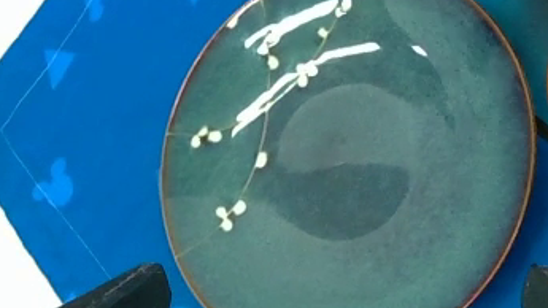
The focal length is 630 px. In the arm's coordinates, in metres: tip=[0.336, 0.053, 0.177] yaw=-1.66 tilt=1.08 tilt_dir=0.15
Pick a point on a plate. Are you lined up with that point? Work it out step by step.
Plate: at (347, 129)
Where the gripper would land if lowered straight down: (486, 288)
Offset right in the image ≈ -0.075 m
Offset up in the image ≈ 0.087 m
Image right, in the arm's axes = (cos(yaw), sin(yaw)) = (cos(-1.66), sin(-1.66)) = (-0.089, -0.996)
Image up, in the arm's axes = (-sin(yaw), cos(yaw)) = (0.996, -0.089)
Move = offset right × image right + offset up × image up = -0.075 × (-0.089, -0.996) + 0.087 × (0.996, -0.089) = (0.093, 0.067) m
New position = tip + move = (0.336, 0.053) + (0.093, 0.067) = (0.429, 0.120) m
Length of the move = √(0.093² + 0.067²) = 0.115 m
Lined up (within 0.02 m)? 0.115 ≥ 0.02, so no
